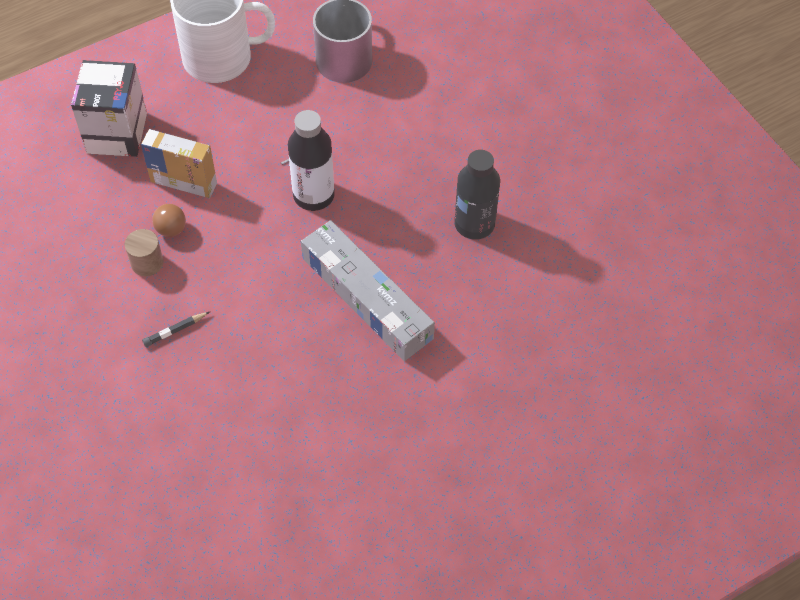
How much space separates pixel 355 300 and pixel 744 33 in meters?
1.510

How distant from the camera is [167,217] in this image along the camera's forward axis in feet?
5.211

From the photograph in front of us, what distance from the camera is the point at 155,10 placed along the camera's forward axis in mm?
2752

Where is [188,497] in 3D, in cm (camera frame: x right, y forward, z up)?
(-22.9, 144.6, -21.4)

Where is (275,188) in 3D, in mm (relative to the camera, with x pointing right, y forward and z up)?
(-154, 1658, 138)

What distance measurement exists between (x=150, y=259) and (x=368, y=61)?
1.324ft

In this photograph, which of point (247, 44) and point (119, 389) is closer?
point (119, 389)

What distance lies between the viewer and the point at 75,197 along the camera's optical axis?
5.409 ft

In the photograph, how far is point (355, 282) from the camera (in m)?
1.542

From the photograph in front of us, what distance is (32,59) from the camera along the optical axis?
105.58 inches

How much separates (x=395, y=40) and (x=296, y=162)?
309 millimetres

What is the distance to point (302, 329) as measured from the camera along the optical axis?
61.20 inches

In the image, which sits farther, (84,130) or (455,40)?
(455,40)

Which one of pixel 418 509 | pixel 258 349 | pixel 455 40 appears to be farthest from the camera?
pixel 455 40

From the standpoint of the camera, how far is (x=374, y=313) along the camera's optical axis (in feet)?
4.989

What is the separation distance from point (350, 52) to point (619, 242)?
0.417 metres

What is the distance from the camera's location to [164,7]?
9.042 ft
